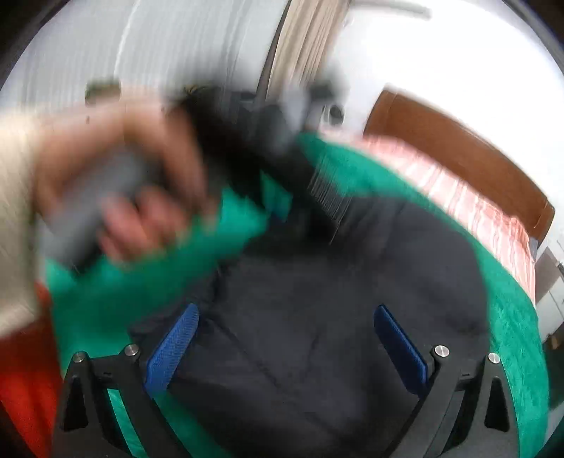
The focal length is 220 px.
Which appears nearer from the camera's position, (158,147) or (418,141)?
(158,147)

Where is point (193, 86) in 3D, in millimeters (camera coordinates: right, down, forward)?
(-990, -1684, 1712)

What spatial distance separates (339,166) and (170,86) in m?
2.249

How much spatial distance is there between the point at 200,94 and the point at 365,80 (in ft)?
7.891

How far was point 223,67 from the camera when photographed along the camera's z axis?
1.842 m

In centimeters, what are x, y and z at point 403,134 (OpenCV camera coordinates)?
(104.9, -95.4, 151.3)

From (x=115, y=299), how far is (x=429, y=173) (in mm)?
1669

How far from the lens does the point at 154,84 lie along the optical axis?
4.981 feet

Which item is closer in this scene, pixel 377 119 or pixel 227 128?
pixel 227 128

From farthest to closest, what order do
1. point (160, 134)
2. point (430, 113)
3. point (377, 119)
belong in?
point (377, 119), point (430, 113), point (160, 134)

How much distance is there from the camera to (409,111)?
1.412 m

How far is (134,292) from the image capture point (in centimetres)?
19.7

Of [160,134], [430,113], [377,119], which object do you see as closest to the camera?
[160,134]

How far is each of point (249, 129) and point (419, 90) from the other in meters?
2.193

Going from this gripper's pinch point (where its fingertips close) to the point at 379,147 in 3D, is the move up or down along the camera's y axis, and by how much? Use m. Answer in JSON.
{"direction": "up", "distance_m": 0.824}

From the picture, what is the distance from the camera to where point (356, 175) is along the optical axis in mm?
716

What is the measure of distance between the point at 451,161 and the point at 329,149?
4.028ft

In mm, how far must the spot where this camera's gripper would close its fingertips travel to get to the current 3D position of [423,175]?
1480

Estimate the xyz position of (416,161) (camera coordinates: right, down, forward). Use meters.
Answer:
(0.987, -0.605, 1.314)

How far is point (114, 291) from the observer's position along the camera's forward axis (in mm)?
187

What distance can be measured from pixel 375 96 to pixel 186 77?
6.695 ft

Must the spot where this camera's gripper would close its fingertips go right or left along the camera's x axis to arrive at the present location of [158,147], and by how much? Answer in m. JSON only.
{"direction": "left", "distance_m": 0.057}

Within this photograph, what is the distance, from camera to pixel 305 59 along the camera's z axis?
1.685 metres

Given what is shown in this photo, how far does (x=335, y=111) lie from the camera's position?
190.3 cm

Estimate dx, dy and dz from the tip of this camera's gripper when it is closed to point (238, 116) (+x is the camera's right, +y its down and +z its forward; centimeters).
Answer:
(-2.3, -9.7, -4.0)

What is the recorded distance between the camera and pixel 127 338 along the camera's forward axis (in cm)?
15.7
